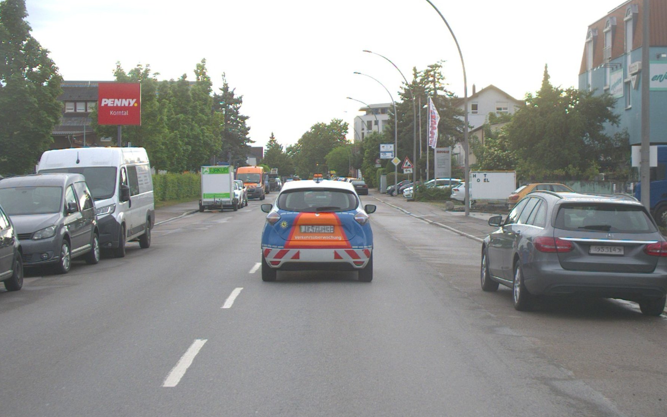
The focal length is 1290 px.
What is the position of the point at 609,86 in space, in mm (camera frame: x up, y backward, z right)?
(6228, -66352, 14223)

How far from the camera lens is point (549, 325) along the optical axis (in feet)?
46.4

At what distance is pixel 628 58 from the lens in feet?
230

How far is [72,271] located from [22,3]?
90.5ft

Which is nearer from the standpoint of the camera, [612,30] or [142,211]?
[142,211]

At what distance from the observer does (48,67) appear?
49.0 m

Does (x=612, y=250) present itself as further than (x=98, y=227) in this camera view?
No

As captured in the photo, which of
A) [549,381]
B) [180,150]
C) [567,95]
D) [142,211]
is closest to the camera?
[549,381]

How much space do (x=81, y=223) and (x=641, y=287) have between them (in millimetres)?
11965

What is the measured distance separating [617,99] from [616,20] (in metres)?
10.7

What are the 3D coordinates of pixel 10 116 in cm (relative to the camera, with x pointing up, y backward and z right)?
(336, -4755, -1190)

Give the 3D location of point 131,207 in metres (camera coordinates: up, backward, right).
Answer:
(0.02, -27.83, -4.34)

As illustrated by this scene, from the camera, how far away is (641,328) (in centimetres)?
1428

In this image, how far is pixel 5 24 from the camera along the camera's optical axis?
4863 cm

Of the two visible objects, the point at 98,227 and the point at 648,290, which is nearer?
the point at 648,290

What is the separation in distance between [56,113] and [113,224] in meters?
21.9

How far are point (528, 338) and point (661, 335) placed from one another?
1623mm

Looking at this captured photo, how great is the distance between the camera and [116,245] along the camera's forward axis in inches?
1073

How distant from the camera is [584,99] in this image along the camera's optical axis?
6628 centimetres

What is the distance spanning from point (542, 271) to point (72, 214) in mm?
10937

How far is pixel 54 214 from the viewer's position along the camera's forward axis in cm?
2290

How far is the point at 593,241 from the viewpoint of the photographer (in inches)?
576

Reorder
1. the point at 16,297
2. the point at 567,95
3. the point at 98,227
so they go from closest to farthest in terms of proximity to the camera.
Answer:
the point at 16,297 → the point at 98,227 → the point at 567,95
